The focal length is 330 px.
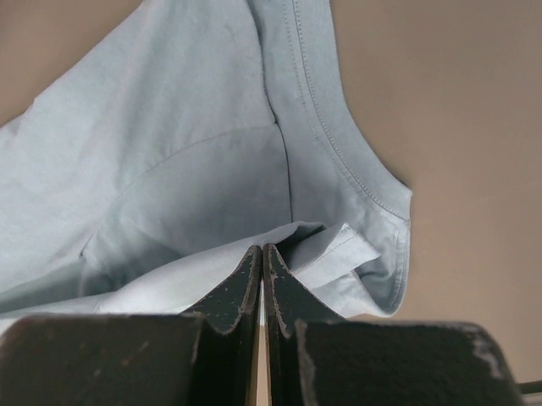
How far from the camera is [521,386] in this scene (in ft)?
0.95

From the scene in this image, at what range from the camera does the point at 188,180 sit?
26.1cm

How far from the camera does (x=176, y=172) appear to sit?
0.856ft

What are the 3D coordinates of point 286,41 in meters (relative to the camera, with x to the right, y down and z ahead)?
(0.010, -0.104, 0.208)

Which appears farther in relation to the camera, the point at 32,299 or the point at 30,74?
the point at 32,299

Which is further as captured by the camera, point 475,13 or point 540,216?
point 540,216

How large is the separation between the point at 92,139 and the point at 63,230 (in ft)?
0.36

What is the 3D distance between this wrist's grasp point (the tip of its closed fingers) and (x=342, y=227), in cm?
5.6

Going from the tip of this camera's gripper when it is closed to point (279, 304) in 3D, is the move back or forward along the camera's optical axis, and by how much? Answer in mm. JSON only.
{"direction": "back", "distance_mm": 67}

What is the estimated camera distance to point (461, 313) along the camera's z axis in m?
0.27

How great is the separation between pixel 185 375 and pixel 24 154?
0.34m

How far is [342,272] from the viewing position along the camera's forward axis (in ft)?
0.68

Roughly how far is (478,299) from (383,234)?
0.10 meters

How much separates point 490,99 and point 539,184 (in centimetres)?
6.8

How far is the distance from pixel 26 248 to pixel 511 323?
0.46 meters

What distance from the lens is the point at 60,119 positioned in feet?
0.86

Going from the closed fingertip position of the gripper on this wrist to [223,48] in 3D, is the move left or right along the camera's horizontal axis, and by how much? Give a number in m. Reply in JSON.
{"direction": "left", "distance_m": 0.027}

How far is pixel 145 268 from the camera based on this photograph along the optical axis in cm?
30.7

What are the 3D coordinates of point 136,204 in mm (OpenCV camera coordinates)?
(-115, -1, 284)

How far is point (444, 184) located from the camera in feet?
0.75

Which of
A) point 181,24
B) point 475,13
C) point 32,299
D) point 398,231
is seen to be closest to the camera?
point 475,13

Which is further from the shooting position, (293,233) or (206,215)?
(206,215)

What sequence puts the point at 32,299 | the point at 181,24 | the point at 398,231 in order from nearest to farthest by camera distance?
the point at 181,24, the point at 398,231, the point at 32,299

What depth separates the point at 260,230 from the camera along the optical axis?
10.39 inches

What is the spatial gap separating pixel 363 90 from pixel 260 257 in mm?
145

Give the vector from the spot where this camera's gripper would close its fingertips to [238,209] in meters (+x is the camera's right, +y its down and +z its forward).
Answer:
(-0.022, -0.017, 0.112)

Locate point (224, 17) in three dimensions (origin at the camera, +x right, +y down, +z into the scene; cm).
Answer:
(-2.9, -11.7, 20.4)
